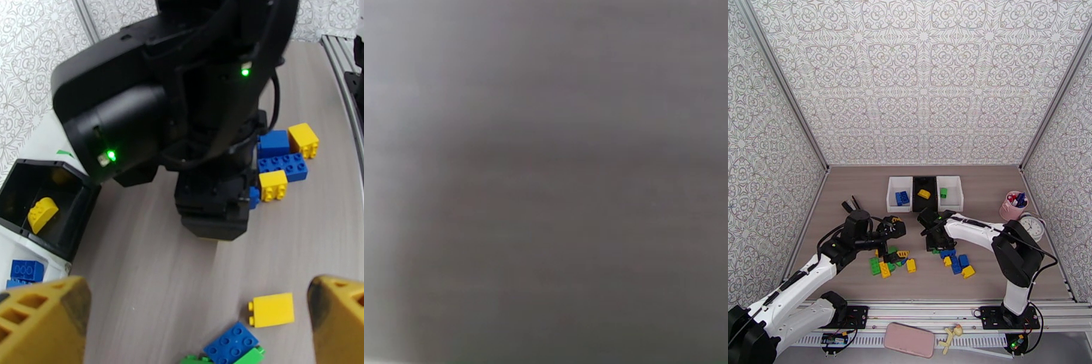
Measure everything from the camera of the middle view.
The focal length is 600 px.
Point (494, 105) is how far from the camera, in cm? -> 8.9 centimeters or so.
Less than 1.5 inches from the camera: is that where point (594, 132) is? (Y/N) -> N
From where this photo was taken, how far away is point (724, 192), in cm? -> I'd estimate 9.1 centimeters.
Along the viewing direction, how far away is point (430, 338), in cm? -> Roughly 10.8 centimeters from the viewpoint.
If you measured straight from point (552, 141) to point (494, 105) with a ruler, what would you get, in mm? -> 10 millimeters or so.
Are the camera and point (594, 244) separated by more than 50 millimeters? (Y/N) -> Y
